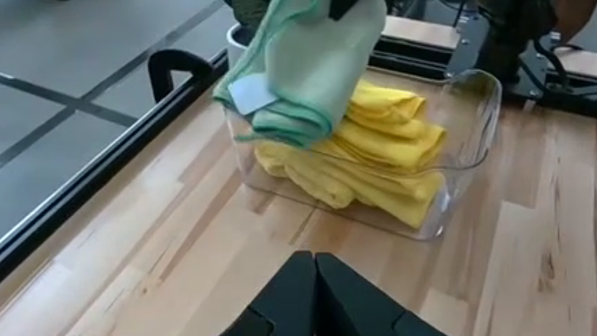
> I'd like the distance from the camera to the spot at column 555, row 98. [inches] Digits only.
24.3
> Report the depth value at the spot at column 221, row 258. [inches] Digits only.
17.2
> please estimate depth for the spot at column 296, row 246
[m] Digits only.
0.448
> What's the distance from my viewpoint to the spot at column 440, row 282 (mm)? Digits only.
417
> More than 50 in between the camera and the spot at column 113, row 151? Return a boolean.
false
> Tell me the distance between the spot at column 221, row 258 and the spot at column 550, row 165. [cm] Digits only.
39.6
